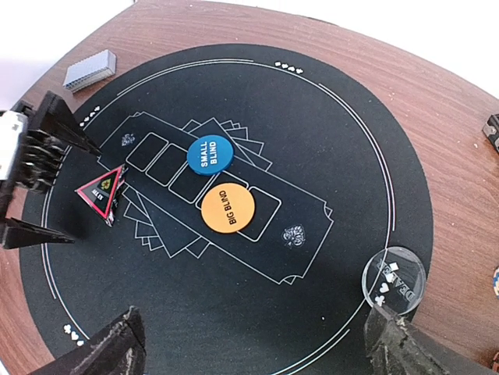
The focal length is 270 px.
Check whether the orange Big Blind button measures more than 8 cm from side to side.
no
What distance separates the orange Big Blind button from the camera? Roughly is fine. Tell me briefly.
Maybe 24 cm.
What's the camera's distance to the red triangle marker? Roughly is fine. Tell me briefly.
Roughly 26 cm from the viewpoint.
